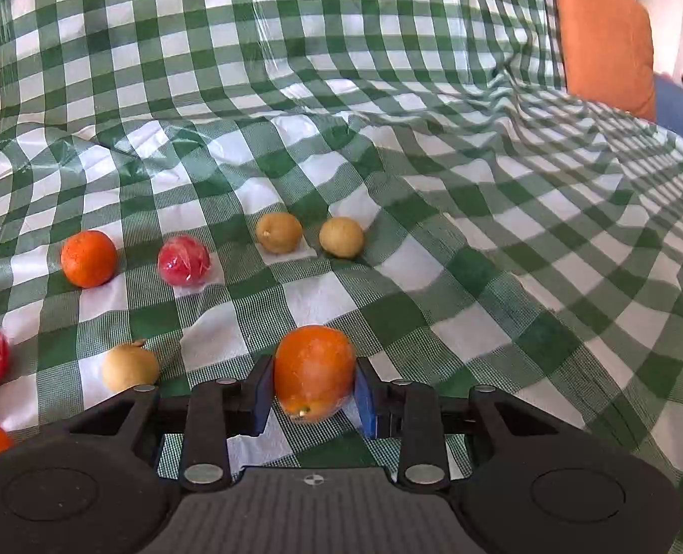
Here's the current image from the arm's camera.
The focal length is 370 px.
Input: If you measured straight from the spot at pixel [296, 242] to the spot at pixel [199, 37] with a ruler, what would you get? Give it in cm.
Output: 32.7 centimeters
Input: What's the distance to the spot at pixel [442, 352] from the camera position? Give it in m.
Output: 0.170 meters
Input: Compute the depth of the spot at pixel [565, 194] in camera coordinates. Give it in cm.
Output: 28.4 centimeters
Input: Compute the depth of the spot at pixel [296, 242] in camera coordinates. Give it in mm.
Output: 226 millimeters
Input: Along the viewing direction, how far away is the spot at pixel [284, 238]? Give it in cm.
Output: 22.1 centimeters
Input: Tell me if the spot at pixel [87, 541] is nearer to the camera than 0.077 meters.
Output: Yes
